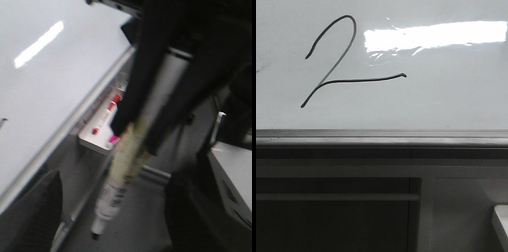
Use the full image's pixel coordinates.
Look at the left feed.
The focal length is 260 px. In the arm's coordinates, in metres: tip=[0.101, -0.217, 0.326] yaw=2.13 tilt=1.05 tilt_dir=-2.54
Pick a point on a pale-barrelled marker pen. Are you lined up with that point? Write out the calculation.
Pale-barrelled marker pen: at (118, 184)
Where the gripper would land if it went straight down: (117, 219)
Offset right in the image ~ 0.001 m
Offset up in the image ~ 0.013 m
Image right, in the arm's axes = (cos(yaw), sin(yaw)) = (cos(2.13), sin(2.13)) = (-0.531, 0.848)
Image up, in the arm's axes = (-sin(yaw), cos(yaw)) = (-0.848, -0.531)
Move = offset right * image right + offset up * image up = 0.001 * (-0.531, 0.848) + 0.013 * (-0.848, -0.531) = (-0.012, -0.006) m
New position = tip + move = (0.101, -0.217) + (-0.012, -0.006) = (0.089, -0.223) m
Distance to move = sqrt((-0.012)**2 + (-0.006)**2) = 0.013 m
Lined up (within 0.02 m)? 0.013 < 0.02, so yes
